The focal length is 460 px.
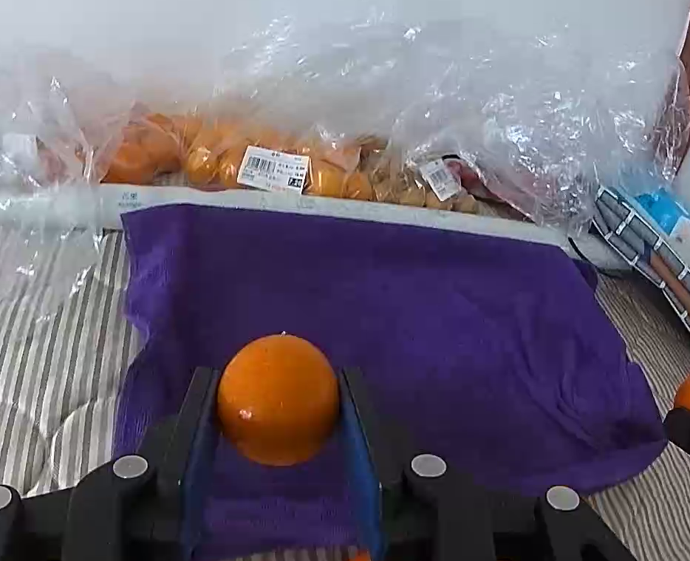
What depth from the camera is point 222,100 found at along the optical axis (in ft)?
1.236

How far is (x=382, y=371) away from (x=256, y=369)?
177 millimetres

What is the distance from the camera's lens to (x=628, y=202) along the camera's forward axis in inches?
16.31

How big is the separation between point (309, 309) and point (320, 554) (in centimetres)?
15.4

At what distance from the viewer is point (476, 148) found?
403mm

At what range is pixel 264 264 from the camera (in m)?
0.301

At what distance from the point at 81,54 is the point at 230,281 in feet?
0.916

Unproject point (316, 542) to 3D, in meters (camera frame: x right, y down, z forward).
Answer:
(-0.009, 0.119, 0.183)

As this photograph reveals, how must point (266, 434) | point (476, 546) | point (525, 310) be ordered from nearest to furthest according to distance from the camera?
point (476, 546)
point (266, 434)
point (525, 310)

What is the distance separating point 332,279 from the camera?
1.042 feet

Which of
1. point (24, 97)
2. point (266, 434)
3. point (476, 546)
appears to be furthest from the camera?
point (24, 97)

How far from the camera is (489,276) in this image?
1.188 feet

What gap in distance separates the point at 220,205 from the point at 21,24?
0.286 meters

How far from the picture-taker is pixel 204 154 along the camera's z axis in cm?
36.5

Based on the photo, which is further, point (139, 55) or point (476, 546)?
point (139, 55)

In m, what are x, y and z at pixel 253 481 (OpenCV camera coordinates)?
(-0.042, 0.099, 0.204)

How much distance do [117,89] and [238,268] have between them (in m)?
0.184

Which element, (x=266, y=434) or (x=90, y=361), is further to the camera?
(x=90, y=361)

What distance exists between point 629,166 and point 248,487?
0.408 metres

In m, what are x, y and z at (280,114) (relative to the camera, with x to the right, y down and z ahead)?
(-0.056, -0.151, 0.393)

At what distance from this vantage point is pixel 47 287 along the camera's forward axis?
0.230 meters

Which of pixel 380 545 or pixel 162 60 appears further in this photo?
pixel 162 60

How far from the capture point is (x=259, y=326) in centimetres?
27.3
